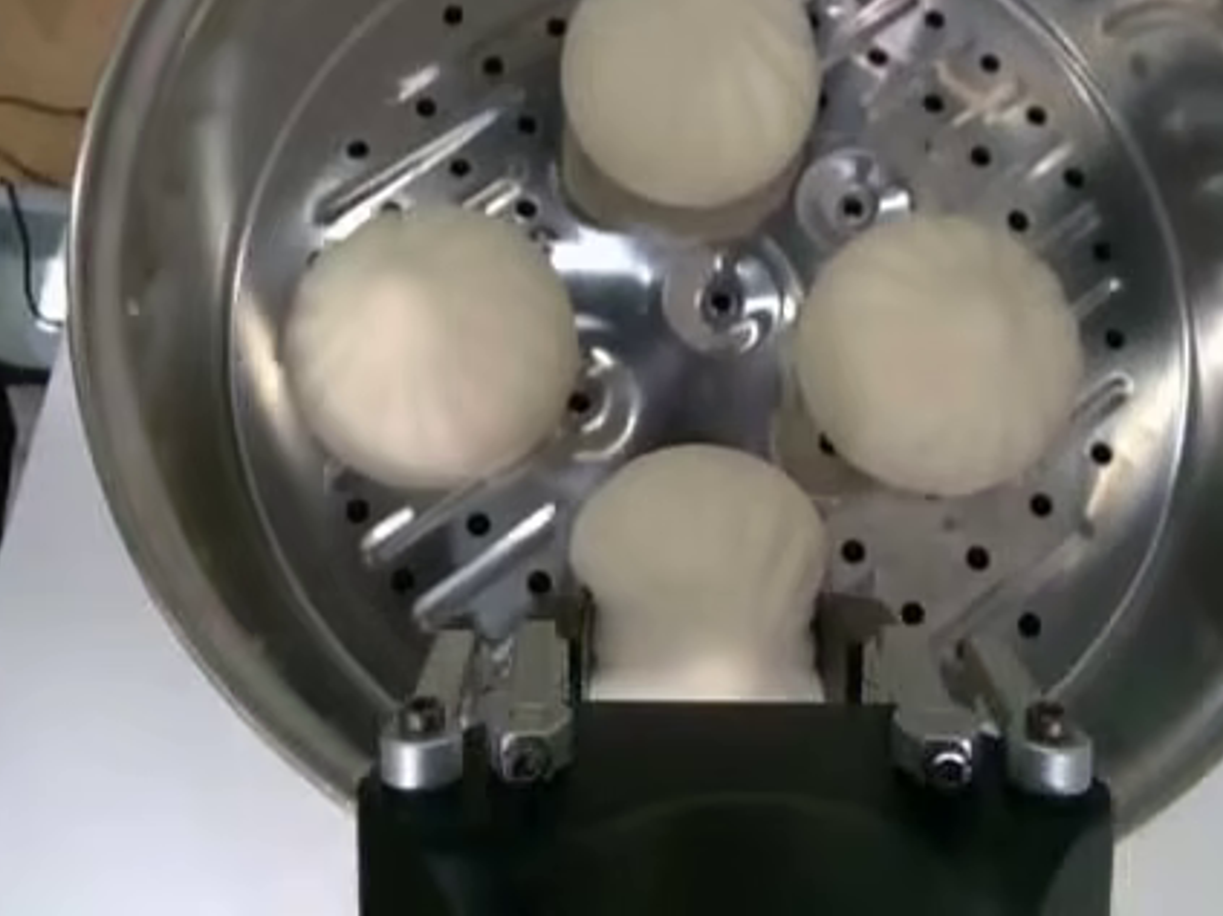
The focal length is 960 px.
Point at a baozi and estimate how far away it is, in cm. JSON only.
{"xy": [704, 564], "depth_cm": 22.9}
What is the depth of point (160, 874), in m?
0.37
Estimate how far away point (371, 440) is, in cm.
24.5
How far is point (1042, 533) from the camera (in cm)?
27.0
